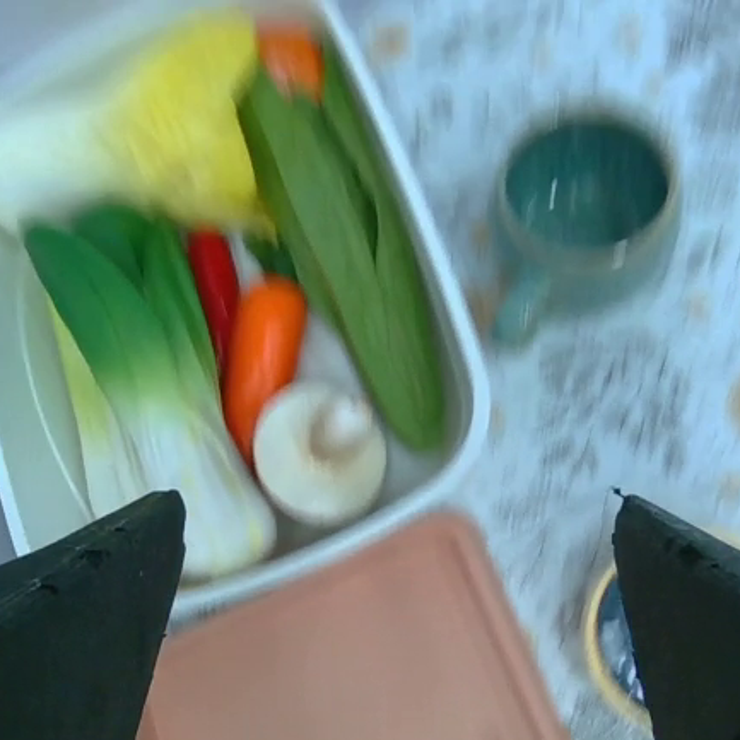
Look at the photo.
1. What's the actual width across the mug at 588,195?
About 0.091 meters.
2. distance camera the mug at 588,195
0.455 meters or so.
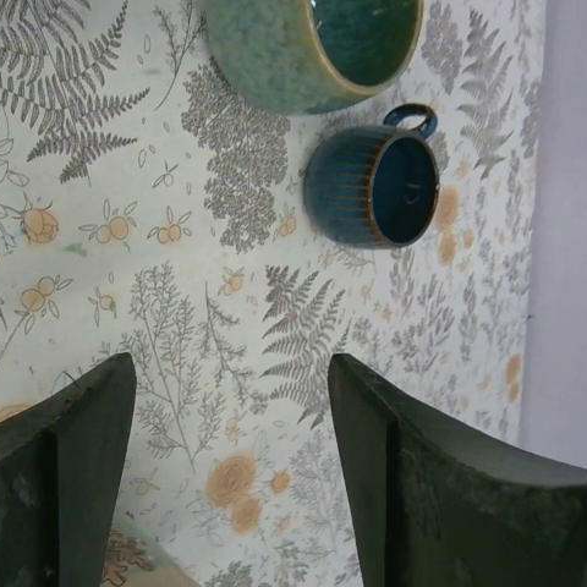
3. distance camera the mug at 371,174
0.324 meters or so.
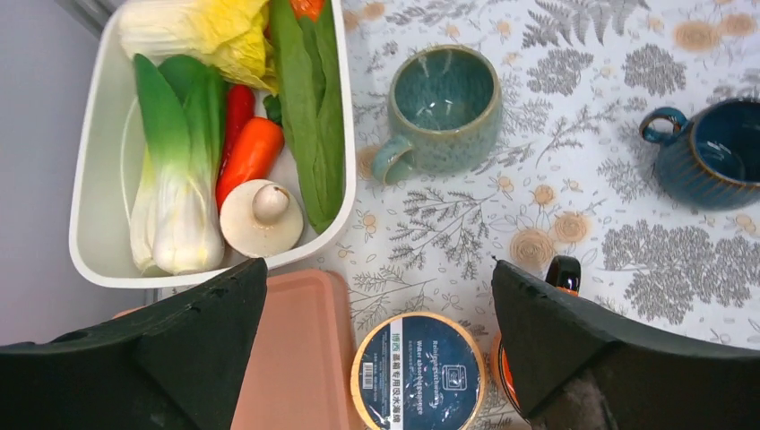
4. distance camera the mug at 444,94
0.400 meters or so.
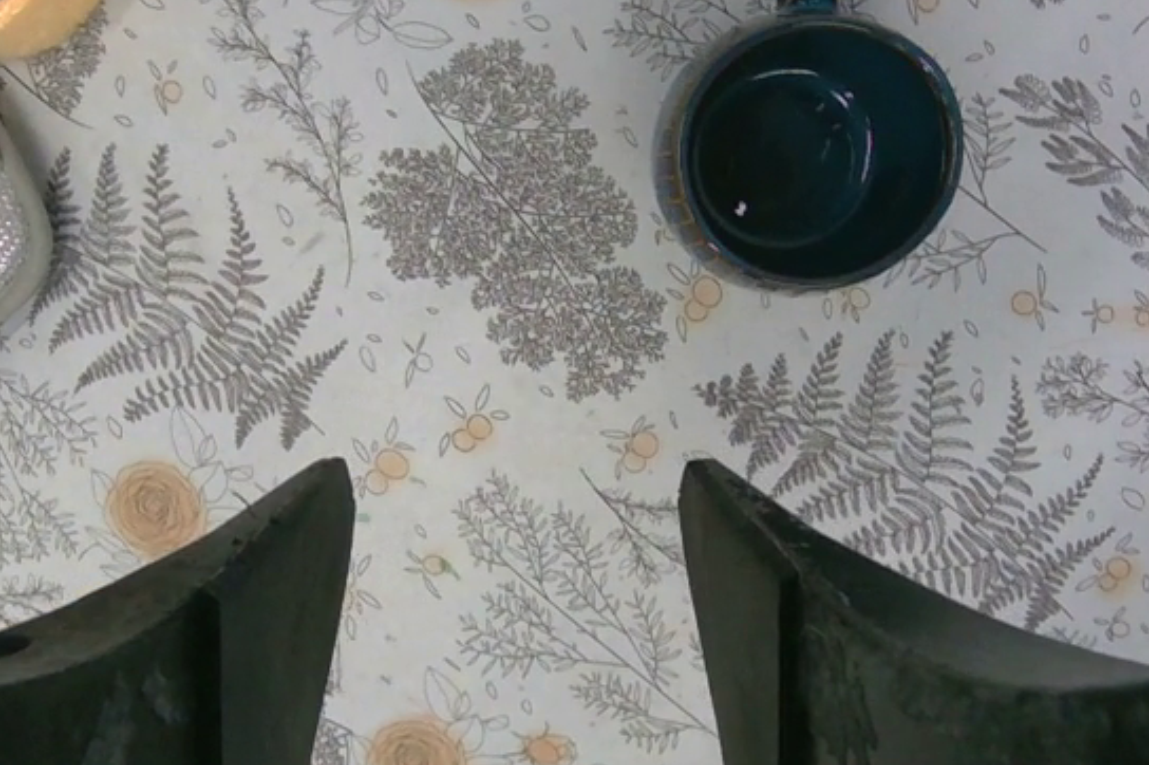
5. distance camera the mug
0.305 meters or so.
